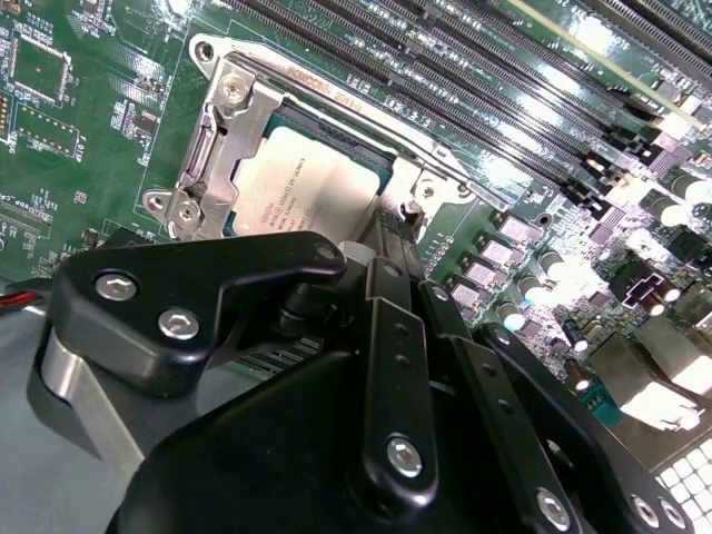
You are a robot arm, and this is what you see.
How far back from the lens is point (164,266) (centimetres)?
8.1 centimetres
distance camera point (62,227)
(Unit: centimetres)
16.5 centimetres
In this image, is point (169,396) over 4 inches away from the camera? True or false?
false
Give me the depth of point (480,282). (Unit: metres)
0.162 metres
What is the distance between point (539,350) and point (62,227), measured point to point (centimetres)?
19.6 centimetres
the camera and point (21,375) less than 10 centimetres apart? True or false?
false
